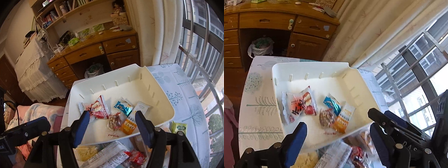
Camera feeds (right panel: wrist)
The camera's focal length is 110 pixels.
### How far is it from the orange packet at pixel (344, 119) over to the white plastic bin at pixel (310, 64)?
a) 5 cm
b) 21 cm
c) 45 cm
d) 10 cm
b

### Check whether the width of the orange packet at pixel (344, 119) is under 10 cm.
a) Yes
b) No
a

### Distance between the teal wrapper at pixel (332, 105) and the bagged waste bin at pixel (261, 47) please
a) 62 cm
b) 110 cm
b

